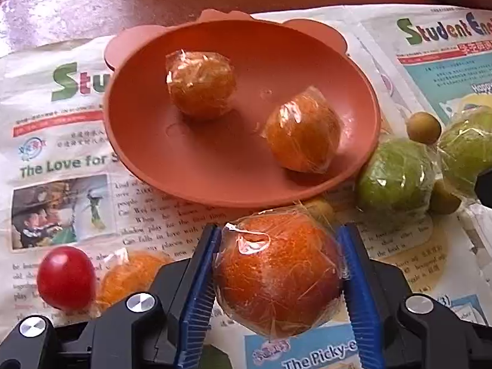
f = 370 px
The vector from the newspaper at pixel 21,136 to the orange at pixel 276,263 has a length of 7 inches.
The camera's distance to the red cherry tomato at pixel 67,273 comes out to 5 inches.
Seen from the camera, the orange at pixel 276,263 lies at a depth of 4 inches.
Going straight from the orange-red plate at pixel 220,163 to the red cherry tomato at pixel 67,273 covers 4 inches.
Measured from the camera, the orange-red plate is 8 inches away.
